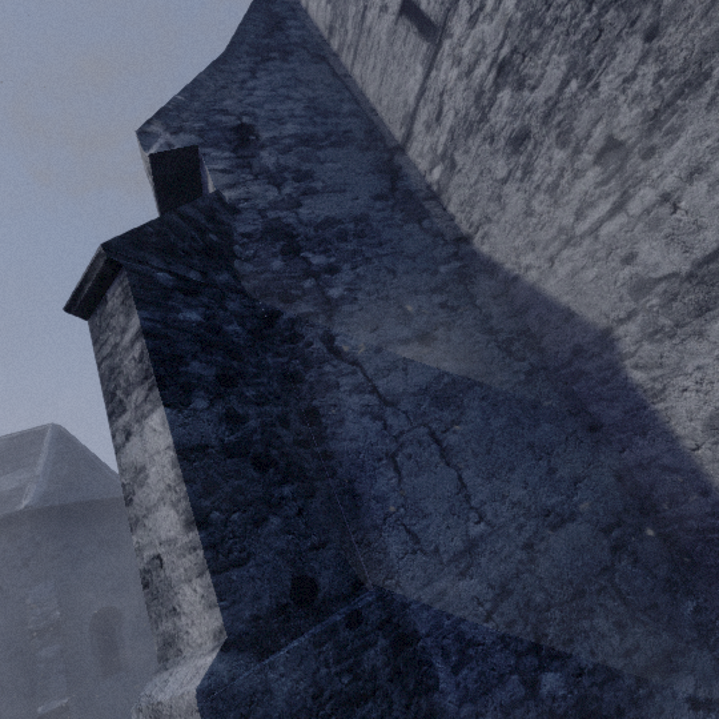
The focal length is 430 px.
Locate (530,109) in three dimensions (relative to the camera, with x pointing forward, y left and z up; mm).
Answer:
(3704, -1405, 2067)

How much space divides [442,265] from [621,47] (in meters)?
2.04

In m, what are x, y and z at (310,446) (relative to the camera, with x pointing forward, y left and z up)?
(3.15, 0.37, -0.66)

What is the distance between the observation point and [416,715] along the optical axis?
7.95 feet

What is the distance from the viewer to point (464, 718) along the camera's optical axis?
255 cm

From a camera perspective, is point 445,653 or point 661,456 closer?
point 445,653

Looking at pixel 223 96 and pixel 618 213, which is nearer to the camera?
pixel 618 213

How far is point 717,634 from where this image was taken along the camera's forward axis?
3156 millimetres

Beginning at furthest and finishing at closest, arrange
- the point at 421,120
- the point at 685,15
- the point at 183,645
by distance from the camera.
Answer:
the point at 421,120, the point at 685,15, the point at 183,645

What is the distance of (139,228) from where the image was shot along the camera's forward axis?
300 centimetres

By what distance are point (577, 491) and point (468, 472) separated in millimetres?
910

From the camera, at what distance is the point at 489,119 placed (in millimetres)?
4099

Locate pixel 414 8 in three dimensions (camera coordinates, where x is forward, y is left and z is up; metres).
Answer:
(4.59, -0.56, 3.64)

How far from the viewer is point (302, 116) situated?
5.26 meters

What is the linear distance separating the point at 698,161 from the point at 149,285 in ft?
11.7

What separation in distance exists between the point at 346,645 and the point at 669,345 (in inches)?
117

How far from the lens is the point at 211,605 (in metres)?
1.95

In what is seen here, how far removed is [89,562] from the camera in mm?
12566

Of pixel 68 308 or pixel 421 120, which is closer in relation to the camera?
pixel 68 308

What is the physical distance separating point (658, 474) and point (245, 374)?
10.9 ft

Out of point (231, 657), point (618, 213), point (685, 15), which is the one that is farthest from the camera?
point (618, 213)

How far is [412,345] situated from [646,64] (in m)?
2.43

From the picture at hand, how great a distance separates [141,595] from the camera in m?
13.1
